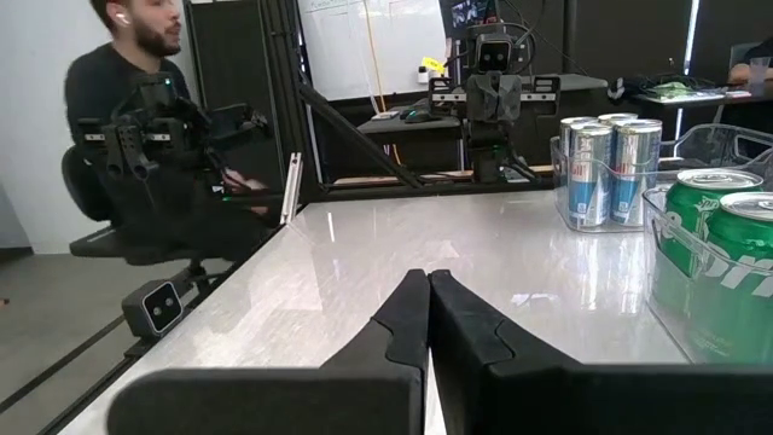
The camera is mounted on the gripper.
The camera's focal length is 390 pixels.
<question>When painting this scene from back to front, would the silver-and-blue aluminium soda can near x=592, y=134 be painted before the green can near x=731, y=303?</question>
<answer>Yes.</answer>
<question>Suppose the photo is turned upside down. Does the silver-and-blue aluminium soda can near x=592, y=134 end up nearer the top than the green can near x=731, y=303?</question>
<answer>No.</answer>
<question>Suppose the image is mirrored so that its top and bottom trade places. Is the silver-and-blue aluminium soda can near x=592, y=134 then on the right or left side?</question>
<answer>Right.</answer>
